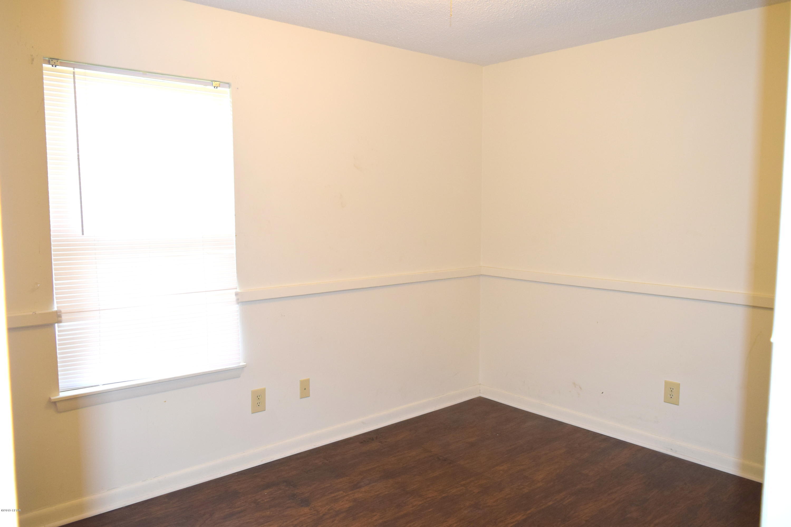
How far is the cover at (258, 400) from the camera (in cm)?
332.5
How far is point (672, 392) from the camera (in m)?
3.45
